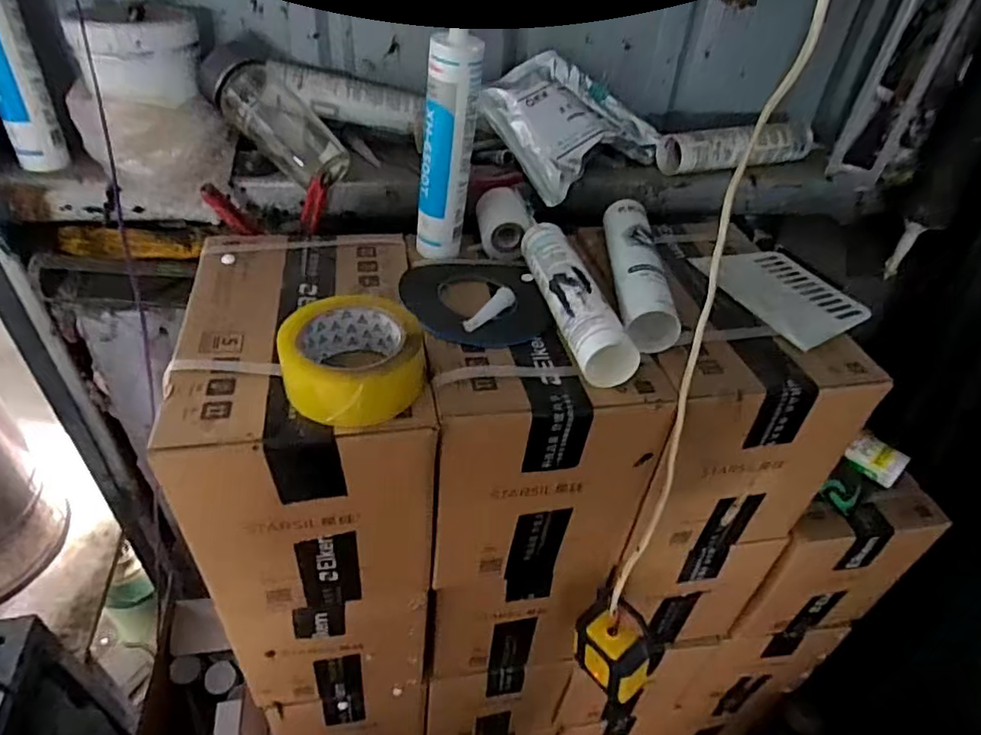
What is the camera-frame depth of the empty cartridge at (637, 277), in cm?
60.6
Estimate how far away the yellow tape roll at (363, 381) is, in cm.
47.3
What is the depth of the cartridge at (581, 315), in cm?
57.3
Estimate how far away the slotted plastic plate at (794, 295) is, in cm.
63.9
